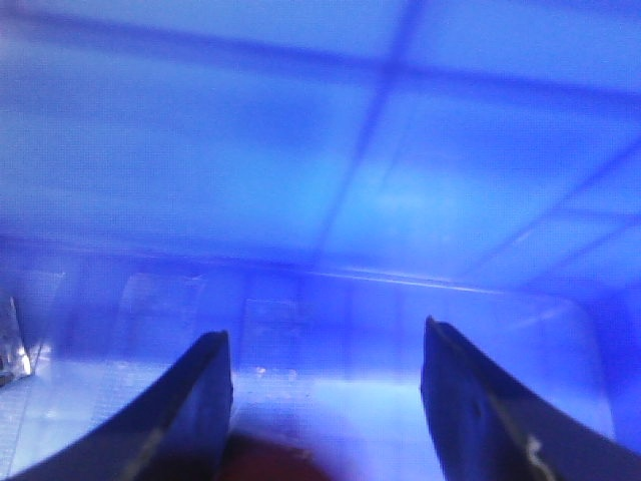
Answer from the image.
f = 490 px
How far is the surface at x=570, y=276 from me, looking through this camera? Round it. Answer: 20 cm.
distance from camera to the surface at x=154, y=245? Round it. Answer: 19 cm.
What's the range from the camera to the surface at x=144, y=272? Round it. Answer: 21 cm.
